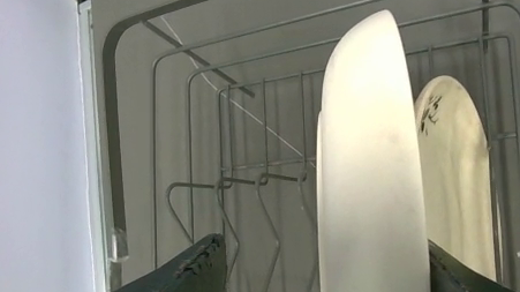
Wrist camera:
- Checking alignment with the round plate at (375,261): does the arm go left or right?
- right
